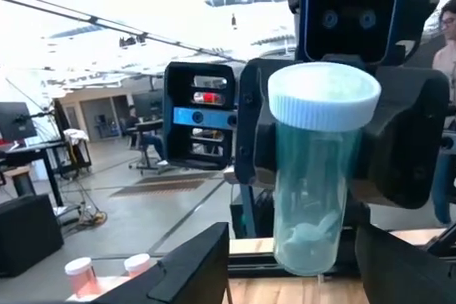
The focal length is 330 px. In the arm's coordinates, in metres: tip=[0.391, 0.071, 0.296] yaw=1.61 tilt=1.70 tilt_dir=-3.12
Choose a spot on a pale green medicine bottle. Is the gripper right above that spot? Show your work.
Pale green medicine bottle: pixel (316, 171)
Where the gripper would land: (302, 263)
Error right in the picture ≈ 0.006 m
Error up in the picture ≈ -0.017 m (measured parallel to the ground, though from here the point appears above the landing spot)
Picture right, in the arm's axes = (cos(yaw), sin(yaw)) = (cos(1.61), sin(1.61)) = (-0.039, 0.999)
Picture up, in the arm's axes = (-sin(yaw), cos(yaw)) = (-0.999, -0.039)
Move = error right × picture right + error up × picture up = 0.006 × (-0.039, 0.999) + (-0.017) × (-0.999, -0.039) = (0.017, 0.007) m
Target = tip + move = (0.391, 0.071) + (0.017, 0.007) = (0.408, 0.078) m
Distance to move = √(0.017² + 0.007²) = 0.018 m
Lined up (within 0.02 m)? 0.018 < 0.02, so yes
